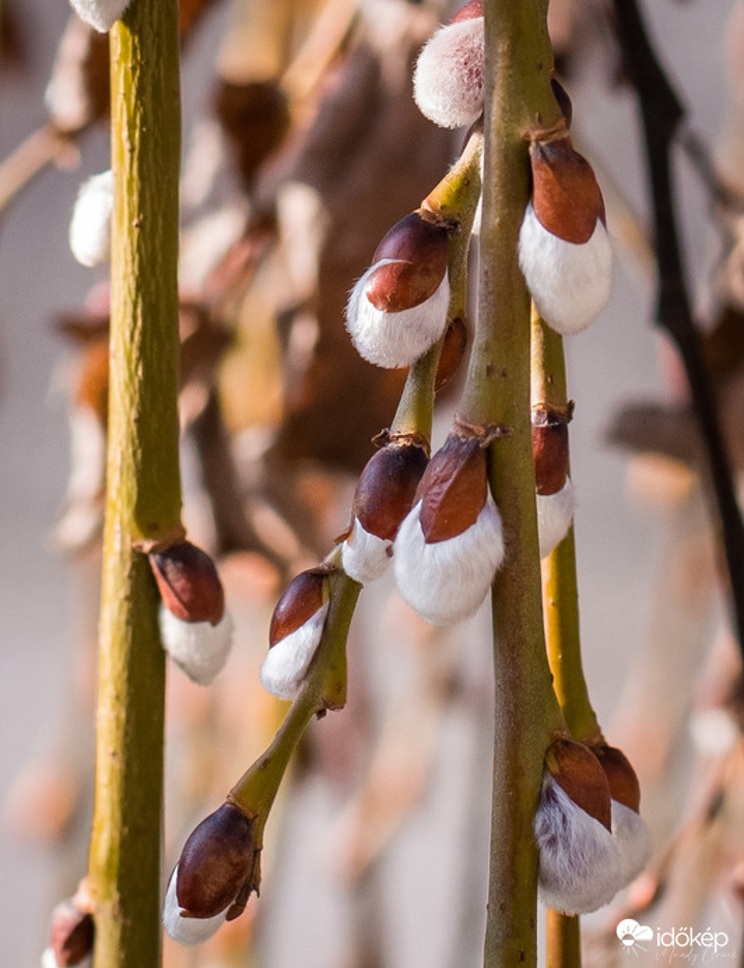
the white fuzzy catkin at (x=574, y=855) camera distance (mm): 120
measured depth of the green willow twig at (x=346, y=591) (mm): 133
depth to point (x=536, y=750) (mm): 121
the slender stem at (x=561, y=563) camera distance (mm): 144
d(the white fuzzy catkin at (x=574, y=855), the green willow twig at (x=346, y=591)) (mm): 27
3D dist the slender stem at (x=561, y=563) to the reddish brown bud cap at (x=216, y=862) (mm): 39
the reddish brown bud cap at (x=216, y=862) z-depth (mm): 126
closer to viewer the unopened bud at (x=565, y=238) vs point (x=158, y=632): unopened bud at (x=565, y=238)
